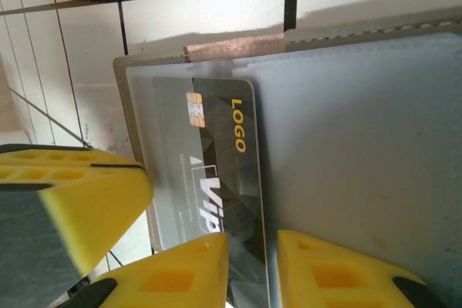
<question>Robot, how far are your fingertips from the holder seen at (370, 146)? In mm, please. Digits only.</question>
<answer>49</answer>
